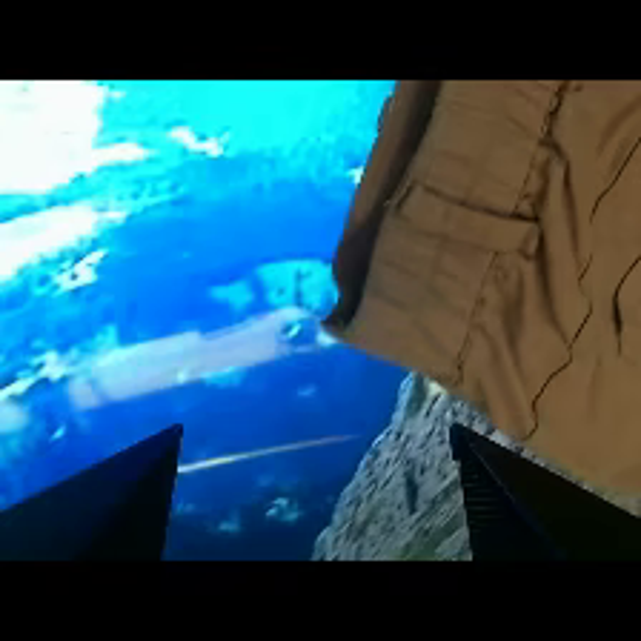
In this image, the depth of the surface at (264, 236) is roughly 20.8 cm.
The depth of the surface at (224, 433) is 22.4 cm.
Behind the surface at (78, 127), at a greater camera distance, sits the surface at (221, 301), by 2.9 cm.
From the surface at (264, 213) to the surface at (78, 127) it is 5.7 cm.
By my estimate, the surface at (296, 339) is 22.2 cm from the camera.
In camera coordinates, the surface at (153, 193) has a depth of 19.3 cm.
The depth of the surface at (264, 213) is 20.6 cm.
Taking depth into account, the surface at (296, 339) and the surface at (153, 193) are 6.4 cm apart.
